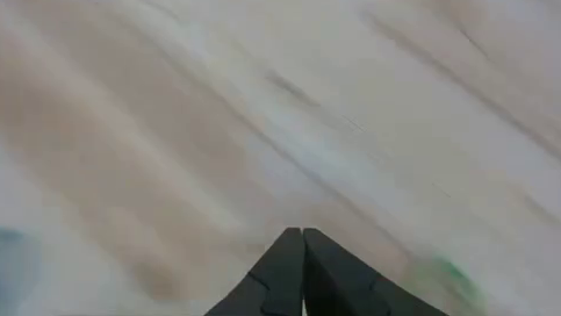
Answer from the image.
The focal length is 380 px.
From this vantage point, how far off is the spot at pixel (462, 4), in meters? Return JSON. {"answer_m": 0.189}
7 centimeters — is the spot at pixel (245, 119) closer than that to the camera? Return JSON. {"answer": false}
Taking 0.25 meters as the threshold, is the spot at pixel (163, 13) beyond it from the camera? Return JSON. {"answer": false}
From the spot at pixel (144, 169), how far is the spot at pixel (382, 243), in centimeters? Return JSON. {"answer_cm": 10.3}
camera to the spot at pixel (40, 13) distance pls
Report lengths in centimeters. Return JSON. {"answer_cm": 17.8}
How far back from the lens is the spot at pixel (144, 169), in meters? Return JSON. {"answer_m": 0.156}
